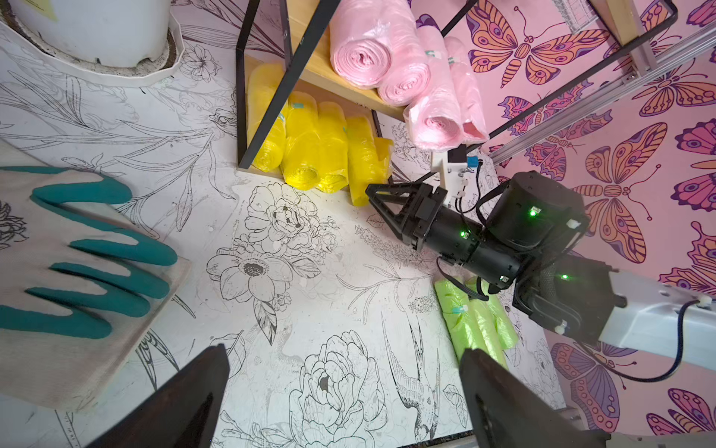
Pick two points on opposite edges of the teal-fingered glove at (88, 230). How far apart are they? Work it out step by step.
Physical span ≈ 12.8 cm
Opposite edges: (88, 172), (88, 337)
Apparent span = 337 - 172 = 165 px
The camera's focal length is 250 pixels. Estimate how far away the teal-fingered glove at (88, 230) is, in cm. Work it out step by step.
Distance from the camera = focal length · physical span / apparent span = 250 · 12.8 / 165 = 19.4 cm
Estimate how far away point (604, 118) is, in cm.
72.3
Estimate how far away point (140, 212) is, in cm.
25.7
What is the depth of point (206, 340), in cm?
25.1
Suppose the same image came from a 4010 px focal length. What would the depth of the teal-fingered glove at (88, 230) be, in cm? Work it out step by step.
Distance from the camera = focal length · physical span / apparent span = 4010 · 12.8 / 165 = 311.1 cm
